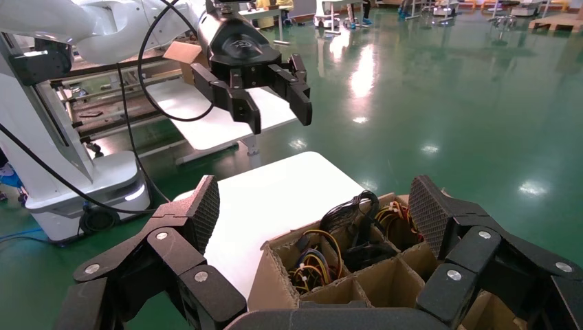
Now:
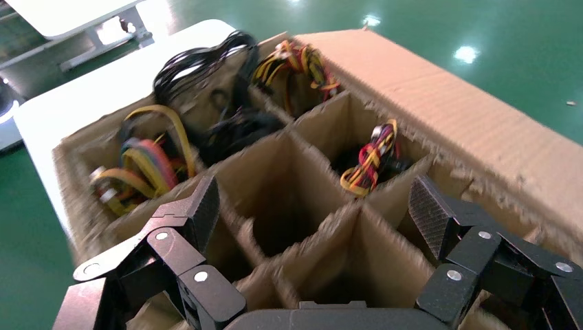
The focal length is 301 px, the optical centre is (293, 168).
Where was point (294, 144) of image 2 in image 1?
[402, 266]
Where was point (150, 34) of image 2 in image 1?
[258, 151]
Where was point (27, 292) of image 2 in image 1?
out of view
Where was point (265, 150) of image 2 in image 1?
[384, 267]
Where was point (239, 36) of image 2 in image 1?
[368, 193]
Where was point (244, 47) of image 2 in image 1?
[369, 200]
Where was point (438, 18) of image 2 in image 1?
[498, 160]
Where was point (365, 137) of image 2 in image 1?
hidden
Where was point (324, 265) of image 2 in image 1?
out of view
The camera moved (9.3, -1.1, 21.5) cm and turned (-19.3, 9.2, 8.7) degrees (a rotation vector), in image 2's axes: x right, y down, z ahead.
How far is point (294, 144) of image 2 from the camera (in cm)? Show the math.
Match in image 1: (402, 266)
Lens distortion: small
With the camera's turn undone = (402, 266) rotated by (19.3, -9.2, -8.7) degrees = (351, 147)
Disparity in x = 351 - 294 = 57 px
Pixels from centre = 351 - 293 = 58 px
Depth = (focal length * move right - pixels from centre * move ahead) / disparity = (301 * 9.3 - 58 * 21.5) / 57 = (2799.3 - 1247) / 57 = 1552.3 / 57 = 27.2 cm
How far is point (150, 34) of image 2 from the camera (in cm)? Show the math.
Match in image 1: (258, 151)
Lens distortion: small
With the camera's turn undone = (258, 151) rotated by (19.3, -9.2, -8.7) degrees = (192, 51)
Disparity in x = 192 - 150 = 42 px
Pixels from centre = 192 - 293 = -101 px
Depth = (focal length * move right - pixels from centre * move ahead) / disparity = (301 * 9.3 - (-101) * 21.5) / 42 = (2799.3 - (-2171.5)) / 42 = 4970.8 / 42 = 118.4 cm
